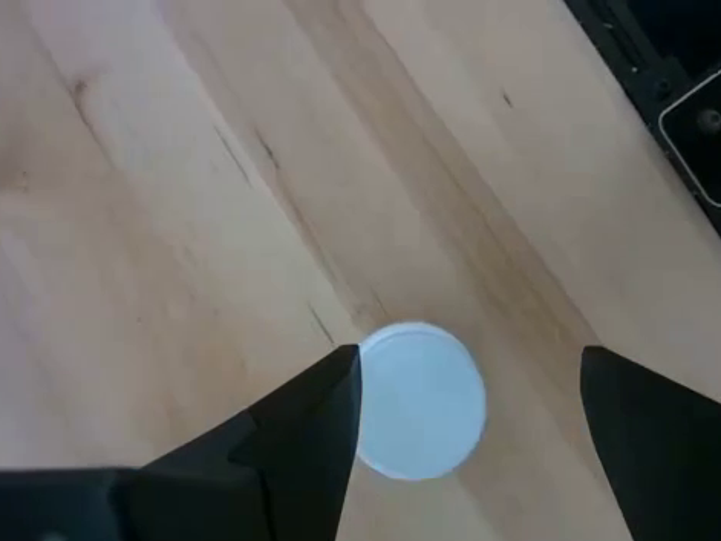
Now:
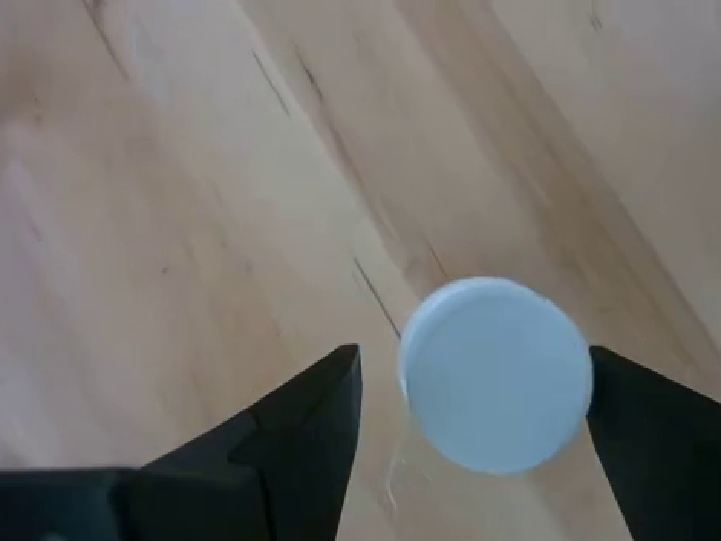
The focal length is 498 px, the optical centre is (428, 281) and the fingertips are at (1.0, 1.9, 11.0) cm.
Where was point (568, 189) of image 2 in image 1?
[491, 242]
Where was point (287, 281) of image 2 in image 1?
[251, 326]
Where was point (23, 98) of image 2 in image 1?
[12, 172]
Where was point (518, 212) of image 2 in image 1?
[449, 263]
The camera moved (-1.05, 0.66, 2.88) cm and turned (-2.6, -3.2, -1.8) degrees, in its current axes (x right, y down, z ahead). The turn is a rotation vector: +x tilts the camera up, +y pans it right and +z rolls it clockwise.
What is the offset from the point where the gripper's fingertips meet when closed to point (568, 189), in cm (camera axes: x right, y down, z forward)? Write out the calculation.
Match in image 1: (491, 242)
Lens distortion: small
Corrected for the turn = (491, 242) rotated by (2.6, 3.2, 1.8) degrees = (521, 221)
Parallax in x = 521 − 568 = -47 px
Pixels from centre = 521 − 428 = 93 px
Depth = (focal length × move right − pixels from centre × move ahead) / parallax = (498 × (-1.05) − 93 × 2.88) / (-47) = (-522.9 − 267.84) / (-47) = -790.74 / (-47) = 16.8 cm
Right of the camera = (x − centre x) × depth / focal length = (568 − 428) × 16.8 / 498 = 4.7 cm
Down from the camera = (y − centre y) × depth / focal length = (189 − 281) × 16.8 / 498 = -3.1 cm
From the fingertips = (right, down, depth) − fingertips = (4.7, -3.1, 16.8) − (1.0, 1.9, 11.0) = (3.7, -5.0, 5.8) cm
Is that point where the fingertips would close? no
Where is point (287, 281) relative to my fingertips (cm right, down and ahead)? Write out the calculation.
Match in image 1: (251, 326)
Lens distortion: small
Corrected for the turn = (251, 326) rotated by (2.6, 3.2, 1.8) degrees = (281, 298)
Parallax in y = 298 − 281 = 17 px
Pixels from centre = 298 − 281 = 17 px
Depth = (focal length × move down − pixels from centre × move ahead) / parallax = (498 × 0.66 − 17 × 2.88) / 17 = (328.68 − 48.96) / 17 = 279.72 / 17 = 16.5 cm
Right of the camera = (x − centre x) × depth / focal length = (287 − 428) × 16.5 / 498 = -4.7 cm
Down from the camera = (y − centre y) × depth / focal length = (281 − 281) × 16.5 / 498 = 0.0 cm
From the fingertips = (right, down, depth) − fingertips = (-4.7, 0.0, 16.5) − (1.0, 1.9, 11.0) = (-5.7, -1.9, 5.5) cm
Is that point where the fingertips would close? no
